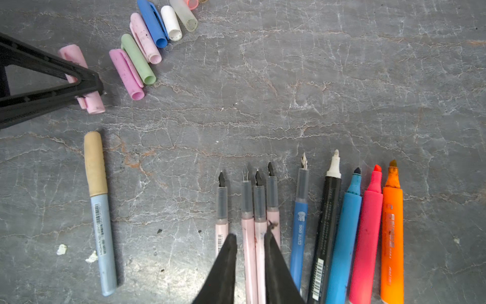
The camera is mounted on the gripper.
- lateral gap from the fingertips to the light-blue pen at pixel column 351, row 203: 0.10 m to the right
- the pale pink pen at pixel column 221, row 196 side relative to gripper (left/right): left
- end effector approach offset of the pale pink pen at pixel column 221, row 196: 0.06 m
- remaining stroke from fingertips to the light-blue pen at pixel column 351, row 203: 0.06 m
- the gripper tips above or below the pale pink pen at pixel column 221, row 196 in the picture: below
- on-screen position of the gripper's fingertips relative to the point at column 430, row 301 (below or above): above
